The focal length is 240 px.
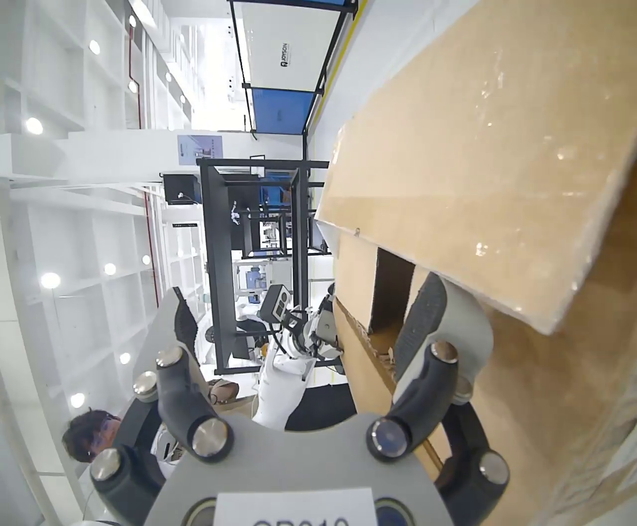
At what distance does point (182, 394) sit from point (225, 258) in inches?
37.79

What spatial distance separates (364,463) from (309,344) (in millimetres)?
372

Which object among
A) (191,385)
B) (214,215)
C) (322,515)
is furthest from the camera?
(214,215)

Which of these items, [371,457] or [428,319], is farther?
[428,319]

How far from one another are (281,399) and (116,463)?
540 mm

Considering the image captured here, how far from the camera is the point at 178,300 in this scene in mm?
104

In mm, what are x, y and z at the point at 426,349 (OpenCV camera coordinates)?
(35, 27, 75)

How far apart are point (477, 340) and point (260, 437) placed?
72 millimetres

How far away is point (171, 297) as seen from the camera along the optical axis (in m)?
0.10

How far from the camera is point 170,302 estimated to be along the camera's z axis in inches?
4.05

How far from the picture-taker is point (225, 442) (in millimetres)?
56

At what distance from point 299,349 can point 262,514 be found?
413mm

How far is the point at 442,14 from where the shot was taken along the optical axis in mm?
1078

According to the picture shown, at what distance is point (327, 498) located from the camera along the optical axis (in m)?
0.05

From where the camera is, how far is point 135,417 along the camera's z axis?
0.07m

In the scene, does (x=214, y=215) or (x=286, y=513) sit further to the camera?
(x=214, y=215)

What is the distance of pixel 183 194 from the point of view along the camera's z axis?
3.76 m

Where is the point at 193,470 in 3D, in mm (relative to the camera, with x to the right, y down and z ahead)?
(-28, 49, 55)

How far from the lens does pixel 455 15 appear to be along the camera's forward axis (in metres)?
1.00

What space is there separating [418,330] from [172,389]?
8.3 cm

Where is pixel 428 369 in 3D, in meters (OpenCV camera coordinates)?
(0.034, 0.031, 0.070)

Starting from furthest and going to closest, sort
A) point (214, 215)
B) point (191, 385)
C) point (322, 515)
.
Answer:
point (214, 215) > point (191, 385) > point (322, 515)
